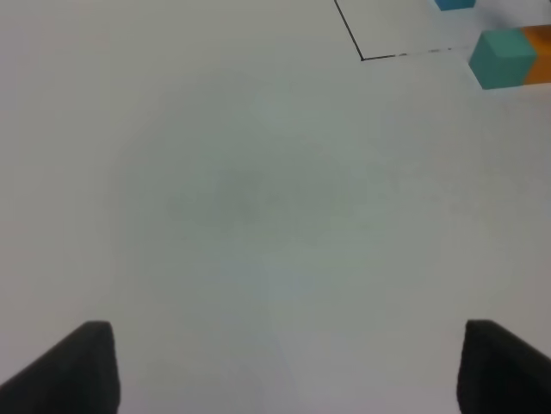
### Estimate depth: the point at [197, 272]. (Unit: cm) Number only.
38.7

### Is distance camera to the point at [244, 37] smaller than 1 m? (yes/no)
Yes

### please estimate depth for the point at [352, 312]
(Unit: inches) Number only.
14.8

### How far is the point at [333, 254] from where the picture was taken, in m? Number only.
0.404

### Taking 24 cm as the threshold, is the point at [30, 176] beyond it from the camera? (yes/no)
Yes

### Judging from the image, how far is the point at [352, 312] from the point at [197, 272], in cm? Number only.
11.7

